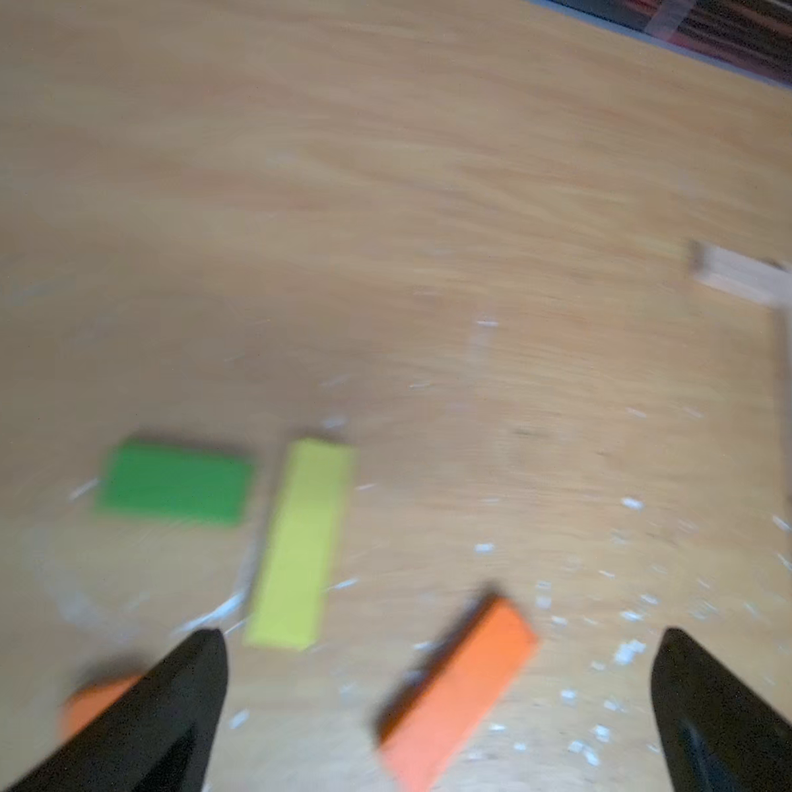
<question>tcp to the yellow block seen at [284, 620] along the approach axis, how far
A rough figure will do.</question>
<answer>approximately 0.08 m</answer>
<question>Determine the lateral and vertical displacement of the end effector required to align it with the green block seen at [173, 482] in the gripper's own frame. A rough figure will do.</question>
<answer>left by 0.12 m and down by 0.04 m</answer>
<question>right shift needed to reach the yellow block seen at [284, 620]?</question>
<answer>no</answer>
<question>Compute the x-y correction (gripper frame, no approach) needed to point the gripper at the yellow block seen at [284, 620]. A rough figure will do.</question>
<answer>left by 0.07 m and down by 0.09 m</answer>
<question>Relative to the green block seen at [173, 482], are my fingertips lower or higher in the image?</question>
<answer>lower</answer>
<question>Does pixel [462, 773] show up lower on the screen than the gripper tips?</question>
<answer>yes</answer>
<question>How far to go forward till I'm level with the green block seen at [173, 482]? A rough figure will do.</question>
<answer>approximately 0.11 m</answer>
